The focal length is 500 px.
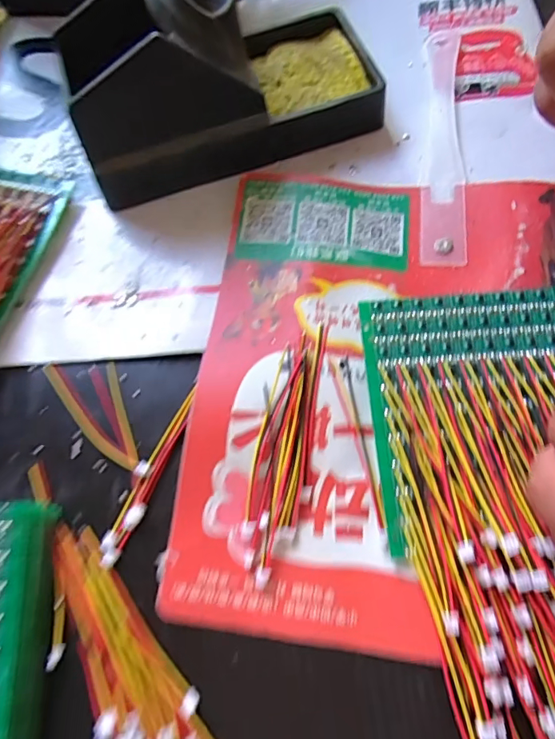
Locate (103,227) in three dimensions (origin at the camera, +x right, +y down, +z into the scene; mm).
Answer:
(-88, -72, 253)

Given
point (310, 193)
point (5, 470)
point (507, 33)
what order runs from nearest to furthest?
1. point (5, 470)
2. point (310, 193)
3. point (507, 33)

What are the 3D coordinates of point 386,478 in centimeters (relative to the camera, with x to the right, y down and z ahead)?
(4.1, 4.1, 19.1)

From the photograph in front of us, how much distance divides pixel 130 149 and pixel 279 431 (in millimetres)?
150

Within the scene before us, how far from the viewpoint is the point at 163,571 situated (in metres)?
0.19

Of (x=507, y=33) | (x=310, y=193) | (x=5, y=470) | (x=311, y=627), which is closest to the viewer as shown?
(x=311, y=627)

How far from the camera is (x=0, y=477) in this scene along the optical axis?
210 mm

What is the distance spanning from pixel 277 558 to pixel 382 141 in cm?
21.4

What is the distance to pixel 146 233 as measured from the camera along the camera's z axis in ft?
0.82

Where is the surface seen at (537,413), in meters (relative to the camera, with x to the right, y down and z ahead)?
(0.100, 0.017, 0.194)

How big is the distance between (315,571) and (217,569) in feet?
0.12

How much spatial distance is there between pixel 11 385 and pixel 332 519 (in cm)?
15.1

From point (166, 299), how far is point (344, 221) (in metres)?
0.09

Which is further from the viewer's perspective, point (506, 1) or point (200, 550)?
point (506, 1)

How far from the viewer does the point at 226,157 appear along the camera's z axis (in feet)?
0.81

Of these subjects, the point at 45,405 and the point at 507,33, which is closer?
the point at 45,405

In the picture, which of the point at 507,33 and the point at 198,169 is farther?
the point at 507,33

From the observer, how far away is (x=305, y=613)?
182mm

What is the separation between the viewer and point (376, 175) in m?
0.25

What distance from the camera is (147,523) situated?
0.654ft

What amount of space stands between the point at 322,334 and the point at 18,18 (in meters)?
0.30

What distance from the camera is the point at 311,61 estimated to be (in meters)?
0.26

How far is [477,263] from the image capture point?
0.22m
